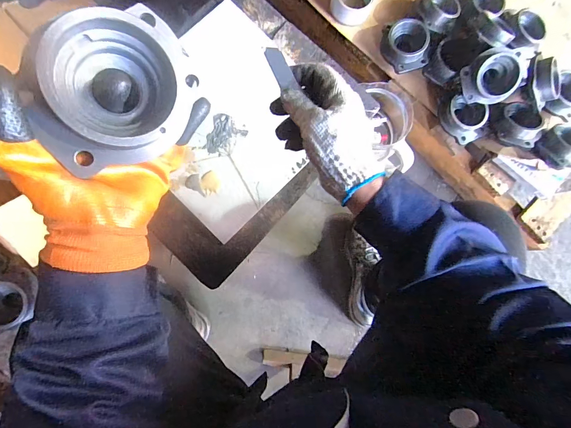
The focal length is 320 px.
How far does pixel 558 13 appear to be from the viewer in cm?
86.5

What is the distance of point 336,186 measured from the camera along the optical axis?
0.30m

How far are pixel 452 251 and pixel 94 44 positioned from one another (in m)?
0.32

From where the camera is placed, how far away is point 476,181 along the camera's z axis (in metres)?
0.81

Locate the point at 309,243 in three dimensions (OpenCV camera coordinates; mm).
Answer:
(63, 77, 842)

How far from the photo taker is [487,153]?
2.599ft

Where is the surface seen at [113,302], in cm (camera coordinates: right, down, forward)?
(-13.1, 6.7, 24.6)

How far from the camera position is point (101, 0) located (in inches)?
34.26

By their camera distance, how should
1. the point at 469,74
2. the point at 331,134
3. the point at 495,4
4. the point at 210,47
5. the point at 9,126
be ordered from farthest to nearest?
the point at 495,4
the point at 469,74
the point at 210,47
the point at 331,134
the point at 9,126

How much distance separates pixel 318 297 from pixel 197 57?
1.965ft

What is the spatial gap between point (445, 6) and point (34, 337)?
3.262 ft

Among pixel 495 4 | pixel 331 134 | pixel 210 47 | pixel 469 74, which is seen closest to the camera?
pixel 331 134

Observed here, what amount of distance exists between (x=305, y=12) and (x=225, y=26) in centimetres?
37.8

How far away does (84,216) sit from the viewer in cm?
22.2

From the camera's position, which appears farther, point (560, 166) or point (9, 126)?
point (560, 166)

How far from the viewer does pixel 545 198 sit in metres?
0.81

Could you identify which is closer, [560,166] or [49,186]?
[49,186]

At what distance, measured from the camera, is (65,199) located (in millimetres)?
217

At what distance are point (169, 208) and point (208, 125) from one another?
0.500 ft

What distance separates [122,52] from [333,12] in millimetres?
706

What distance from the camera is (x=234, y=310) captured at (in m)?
0.79

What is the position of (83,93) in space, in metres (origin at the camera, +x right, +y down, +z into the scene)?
(-0.144, -0.086, 0.231)

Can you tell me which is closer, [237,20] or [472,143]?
[237,20]
